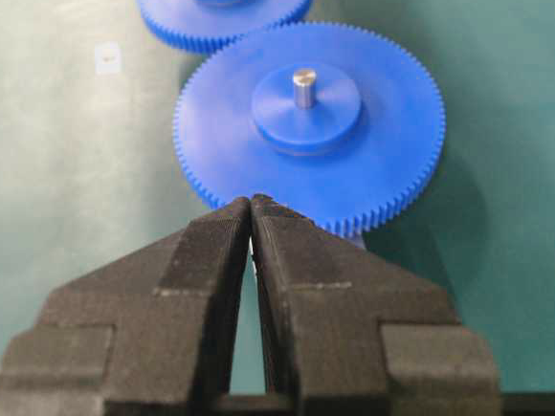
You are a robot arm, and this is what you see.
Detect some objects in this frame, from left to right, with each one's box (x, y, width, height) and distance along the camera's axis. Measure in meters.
- blue plastic gear: [173, 23, 272, 214], 0.336 m
- metal shaft: [293, 68, 24, 41], 0.325 m

